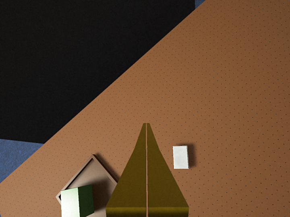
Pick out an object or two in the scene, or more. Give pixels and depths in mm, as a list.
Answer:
- block (181,157): 395 mm
- tray (98,182): 447 mm

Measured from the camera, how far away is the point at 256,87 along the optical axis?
1.338ft

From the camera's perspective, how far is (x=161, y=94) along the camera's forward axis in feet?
1.540

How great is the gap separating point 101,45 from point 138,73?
0.276 meters

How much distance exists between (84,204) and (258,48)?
1.821 ft

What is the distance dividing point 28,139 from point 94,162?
0.535 m

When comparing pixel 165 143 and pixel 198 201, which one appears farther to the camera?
pixel 165 143

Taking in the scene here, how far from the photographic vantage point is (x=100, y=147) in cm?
47.6

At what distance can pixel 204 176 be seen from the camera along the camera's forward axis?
1.271ft

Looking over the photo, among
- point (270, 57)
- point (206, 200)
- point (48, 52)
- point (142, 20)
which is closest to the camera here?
point (206, 200)

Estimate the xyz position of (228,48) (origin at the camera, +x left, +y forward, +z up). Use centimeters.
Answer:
(-21.3, 45.2, 15.3)

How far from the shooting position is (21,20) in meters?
0.467

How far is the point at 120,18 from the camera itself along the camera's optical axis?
25.60 inches

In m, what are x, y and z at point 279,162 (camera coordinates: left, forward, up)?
(-0.271, 0.356, -0.109)

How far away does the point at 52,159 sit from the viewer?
50.9cm

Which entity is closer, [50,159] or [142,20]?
[50,159]

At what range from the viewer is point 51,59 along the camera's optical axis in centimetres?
60.0

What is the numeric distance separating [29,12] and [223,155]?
0.601 meters
